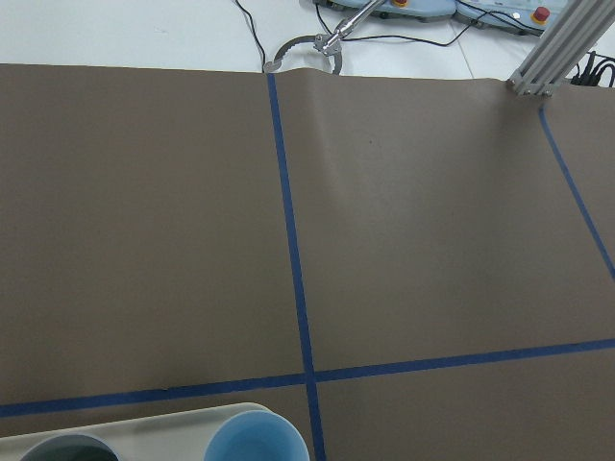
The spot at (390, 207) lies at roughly 53.8 cm from the camera.
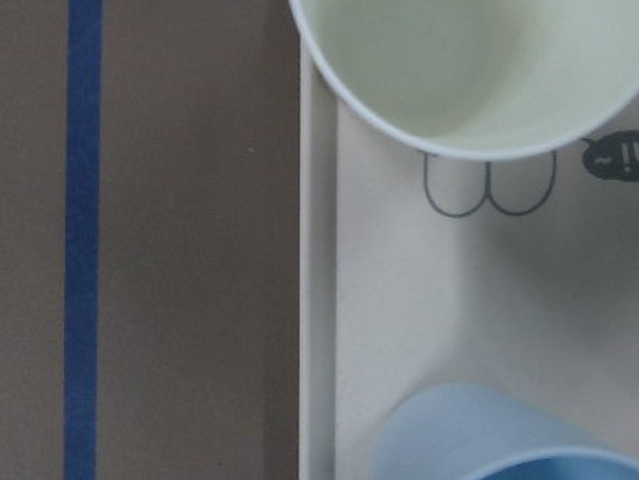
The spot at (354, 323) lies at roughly 20.9 cm from the camera.
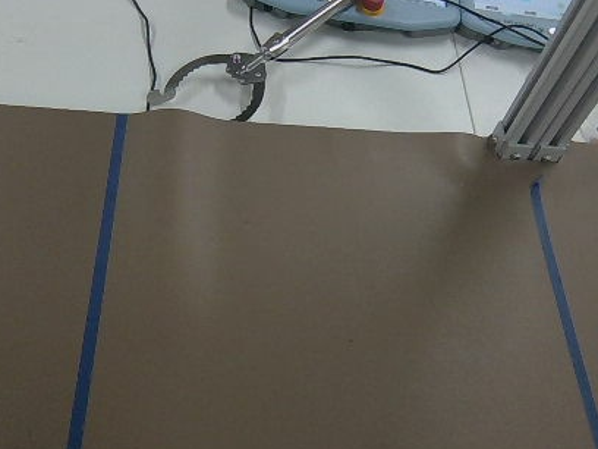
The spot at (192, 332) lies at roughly 53.5 cm from the camera.
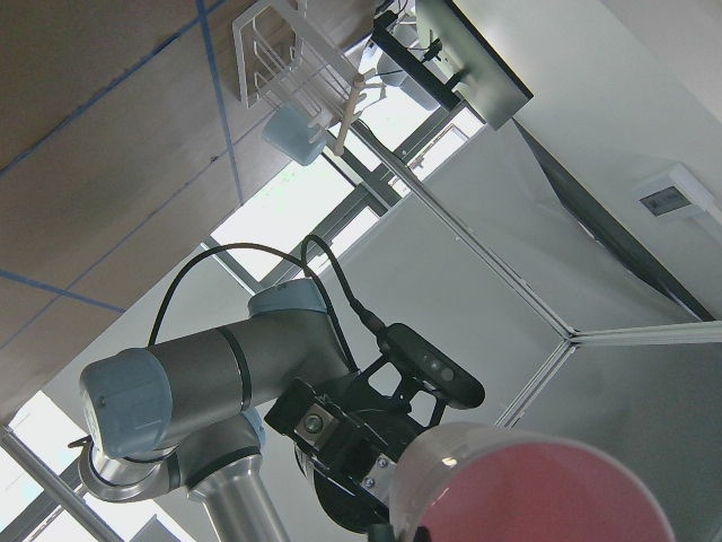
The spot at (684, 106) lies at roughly 217.5 cm from the camera.
